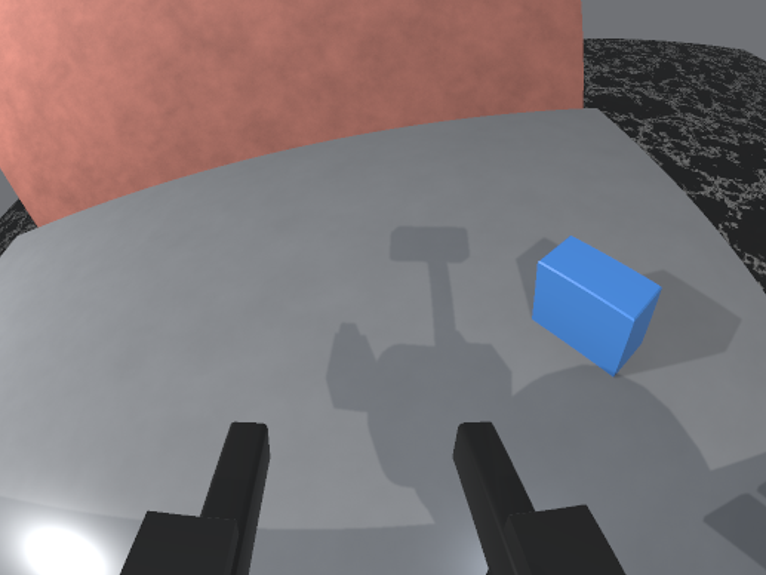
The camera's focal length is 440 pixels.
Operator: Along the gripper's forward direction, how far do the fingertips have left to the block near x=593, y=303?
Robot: Approximately 118 millimeters.
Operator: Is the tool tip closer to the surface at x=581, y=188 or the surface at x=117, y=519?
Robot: The surface at x=117, y=519.
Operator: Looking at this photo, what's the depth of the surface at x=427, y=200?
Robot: Approximately 466 millimeters.
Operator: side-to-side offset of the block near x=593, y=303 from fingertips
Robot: 156 millimeters to the right.
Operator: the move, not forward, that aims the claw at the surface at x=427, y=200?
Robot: 90 millimeters to the right, 38 millimeters up.
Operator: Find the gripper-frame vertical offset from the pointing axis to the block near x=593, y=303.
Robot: 8 millimeters up.
